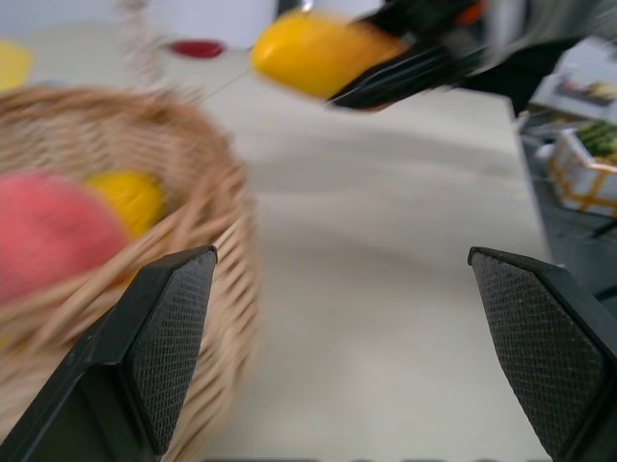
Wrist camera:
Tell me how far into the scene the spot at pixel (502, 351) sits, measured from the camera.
approx. 3.4 inches

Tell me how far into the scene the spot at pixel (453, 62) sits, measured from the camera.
approx. 7.6 inches

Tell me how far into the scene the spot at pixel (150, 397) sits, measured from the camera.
approx. 2.5 inches

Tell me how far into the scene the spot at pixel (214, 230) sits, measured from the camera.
approx. 5.1 inches

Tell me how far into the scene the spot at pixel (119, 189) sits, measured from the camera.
approx. 8.9 inches

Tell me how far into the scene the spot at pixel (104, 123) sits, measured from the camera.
approx. 8.8 inches

